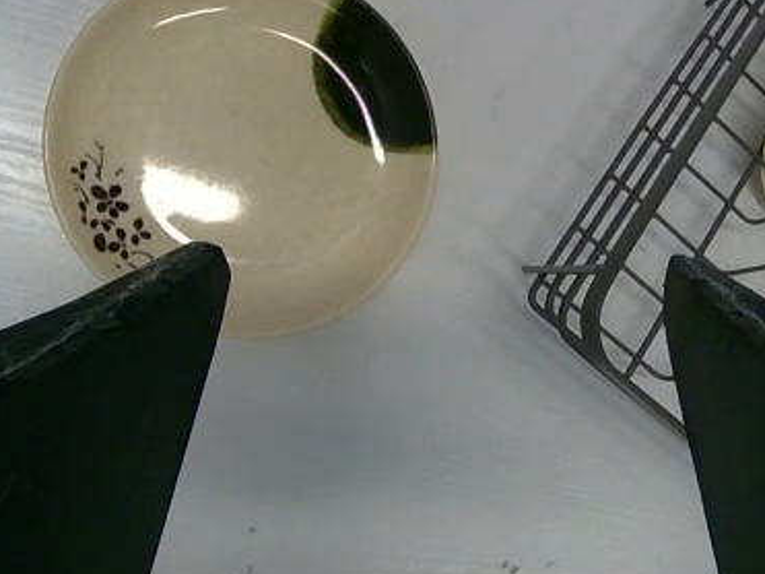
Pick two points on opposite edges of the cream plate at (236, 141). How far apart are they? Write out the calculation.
Physical size ≈ 15.4 cm
Opposite edges: (63, 61), (424, 219)
Apparent size = √((424 - 63)² + (219 - 61)²) = 394 px
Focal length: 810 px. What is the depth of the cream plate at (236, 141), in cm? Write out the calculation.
Distance = focal length · physical size / apparent size = 810 · 15.4 / 394 = 31.7 cm
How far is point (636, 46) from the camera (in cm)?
40.9
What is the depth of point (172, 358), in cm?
12.8
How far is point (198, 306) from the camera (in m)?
0.139
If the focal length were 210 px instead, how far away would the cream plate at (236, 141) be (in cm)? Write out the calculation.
Distance = focal length · physical size / apparent size = 210 · 15.4 / 394 = 8.2 cm
